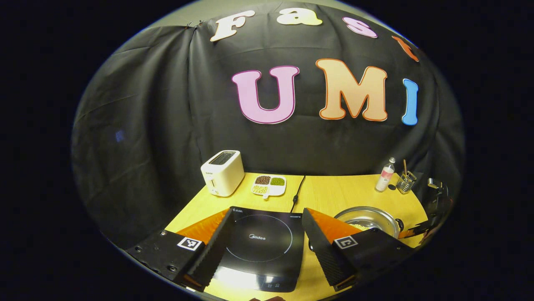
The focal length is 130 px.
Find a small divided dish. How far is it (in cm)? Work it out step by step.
Position in the image: (269, 184)
Edge pixels: (251, 187), (285, 187)
Apparent size = 285 - 251 = 34 px
Physical size ≈ 15.7 cm
Depth = focal length × physical size / apparent size = 130 × 15.7 / 34 = 60.0 cm
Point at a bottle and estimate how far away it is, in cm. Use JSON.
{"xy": [379, 188], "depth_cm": 44.5}
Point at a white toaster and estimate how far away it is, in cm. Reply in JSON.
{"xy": [223, 172], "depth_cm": 50.8}
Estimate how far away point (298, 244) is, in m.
0.273
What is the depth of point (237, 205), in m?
0.504
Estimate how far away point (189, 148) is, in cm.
68.6
